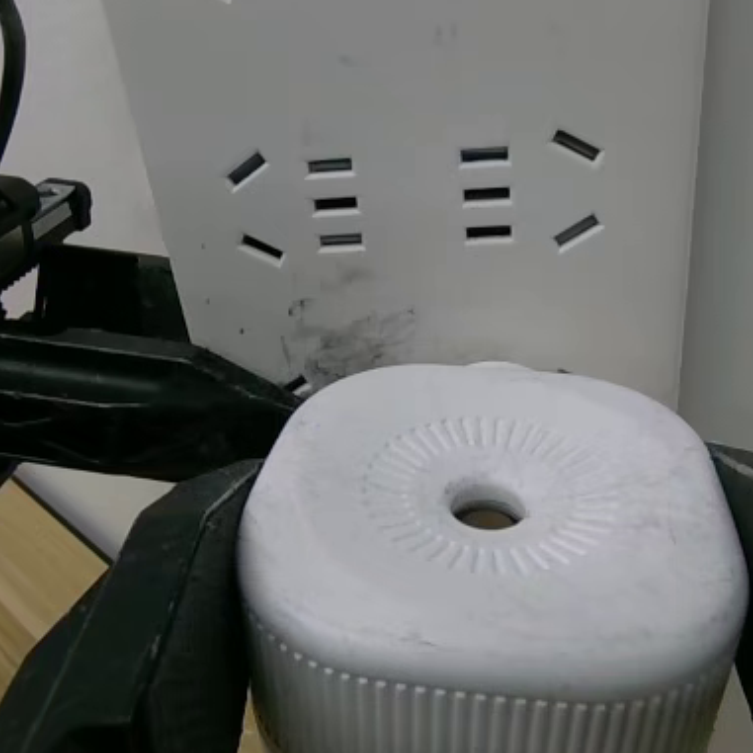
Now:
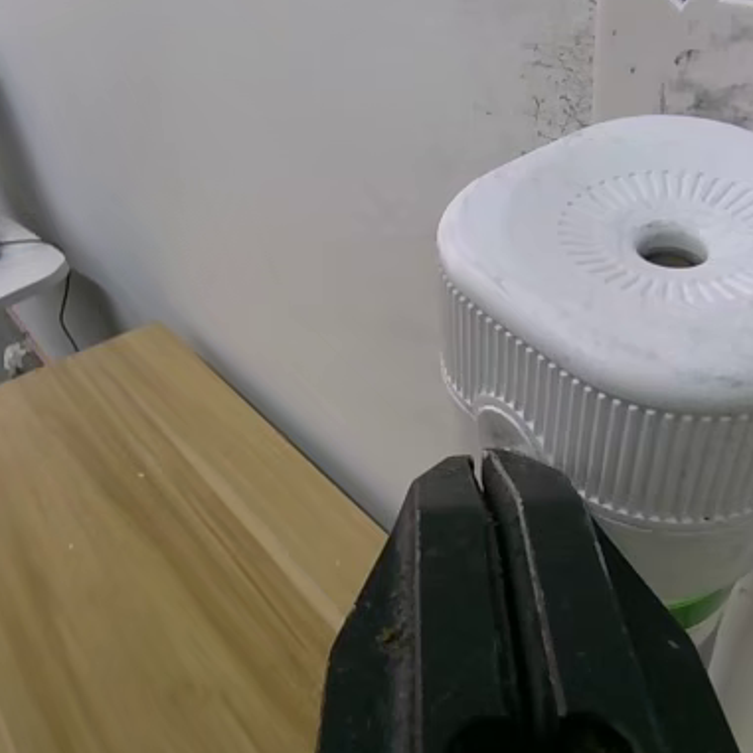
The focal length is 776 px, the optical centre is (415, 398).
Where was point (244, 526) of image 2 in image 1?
[21, 627]
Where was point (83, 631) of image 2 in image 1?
out of view
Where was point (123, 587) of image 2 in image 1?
out of view
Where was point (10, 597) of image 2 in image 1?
out of view
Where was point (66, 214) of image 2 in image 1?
out of view
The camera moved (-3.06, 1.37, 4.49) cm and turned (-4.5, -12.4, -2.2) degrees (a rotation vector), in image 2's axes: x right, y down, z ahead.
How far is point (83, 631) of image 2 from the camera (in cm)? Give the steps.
Match in image 1: out of view, so can't triangulate
Depth ≈ 38.1 cm
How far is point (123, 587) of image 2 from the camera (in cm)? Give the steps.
Match in image 1: out of view, so can't triangulate
Depth ≈ 40.1 cm
